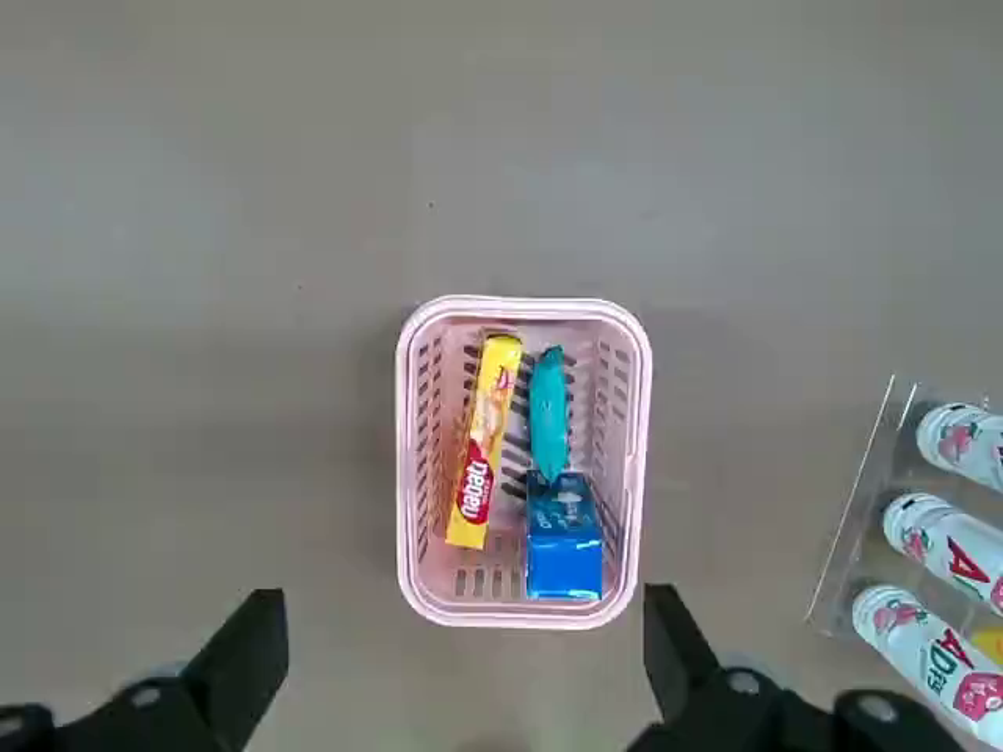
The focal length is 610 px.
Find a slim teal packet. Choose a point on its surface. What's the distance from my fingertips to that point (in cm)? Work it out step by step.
Where the fingertips would meet: at (470, 591), depth ≈ 15.6 cm
Slim teal packet: at (547, 408), depth ≈ 58.9 cm
Forward = object depth - fingertip depth = 58.9 - 15.6 = 43.3 cm
Right of the fingertips ≈ 5.1 cm
Down from the fingertips ≈ -2.6 cm
Total distance = √(forward² + right² + down²) = √(43.3² + 5.1² + (-2.6)²) = 43.7 cm
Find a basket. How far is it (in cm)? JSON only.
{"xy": [517, 306], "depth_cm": 46.4}
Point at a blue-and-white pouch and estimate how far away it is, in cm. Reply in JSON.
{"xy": [563, 541], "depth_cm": 47.9}
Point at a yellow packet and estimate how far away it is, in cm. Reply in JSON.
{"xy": [483, 441], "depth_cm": 54.2}
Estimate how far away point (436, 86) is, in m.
0.581
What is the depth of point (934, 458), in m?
0.609
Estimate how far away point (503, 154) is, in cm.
59.1
